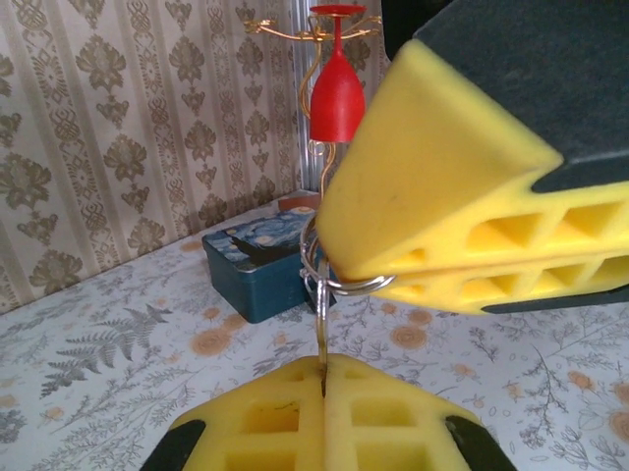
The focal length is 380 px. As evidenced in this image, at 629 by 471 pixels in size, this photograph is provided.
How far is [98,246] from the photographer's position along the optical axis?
1.921 feet

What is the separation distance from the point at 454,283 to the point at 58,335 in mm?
518

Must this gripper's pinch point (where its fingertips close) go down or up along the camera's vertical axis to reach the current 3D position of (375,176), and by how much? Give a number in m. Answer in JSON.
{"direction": "up", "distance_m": 0.044}

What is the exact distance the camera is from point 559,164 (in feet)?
0.15

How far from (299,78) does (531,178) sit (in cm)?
86.7

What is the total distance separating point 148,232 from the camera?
646 millimetres

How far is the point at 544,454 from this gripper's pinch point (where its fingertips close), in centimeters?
29.4

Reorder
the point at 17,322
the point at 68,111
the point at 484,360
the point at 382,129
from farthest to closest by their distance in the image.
the point at 68,111, the point at 17,322, the point at 484,360, the point at 382,129

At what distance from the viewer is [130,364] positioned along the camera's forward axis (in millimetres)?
401

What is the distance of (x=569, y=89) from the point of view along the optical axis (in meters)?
0.05

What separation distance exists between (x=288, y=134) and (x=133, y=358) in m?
0.60

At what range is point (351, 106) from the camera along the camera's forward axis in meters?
0.51

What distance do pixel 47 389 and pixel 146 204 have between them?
332mm

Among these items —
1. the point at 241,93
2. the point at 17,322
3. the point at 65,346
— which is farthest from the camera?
the point at 241,93

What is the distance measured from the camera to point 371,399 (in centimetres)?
7.1

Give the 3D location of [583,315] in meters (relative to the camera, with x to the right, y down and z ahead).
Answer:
(0.309, 0.092, 0.440)

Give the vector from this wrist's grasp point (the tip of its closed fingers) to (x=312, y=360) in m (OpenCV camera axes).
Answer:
(-0.003, -0.006, -0.006)

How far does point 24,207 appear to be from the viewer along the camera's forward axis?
1.633ft

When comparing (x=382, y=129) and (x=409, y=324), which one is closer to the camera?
(x=382, y=129)

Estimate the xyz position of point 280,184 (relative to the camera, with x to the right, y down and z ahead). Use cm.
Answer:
(-8.6, -11.8, 88.7)

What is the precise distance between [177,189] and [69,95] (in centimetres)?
21.5

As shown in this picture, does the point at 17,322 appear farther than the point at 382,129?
Yes

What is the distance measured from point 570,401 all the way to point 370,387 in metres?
0.36

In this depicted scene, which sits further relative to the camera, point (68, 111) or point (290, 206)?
point (290, 206)

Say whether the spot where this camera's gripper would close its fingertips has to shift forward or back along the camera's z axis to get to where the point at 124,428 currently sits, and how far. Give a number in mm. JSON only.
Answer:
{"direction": "forward", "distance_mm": 236}

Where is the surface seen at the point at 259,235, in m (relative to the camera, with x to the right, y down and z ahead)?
(-0.076, -0.001, 0.506)

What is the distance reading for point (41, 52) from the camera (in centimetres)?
47.8
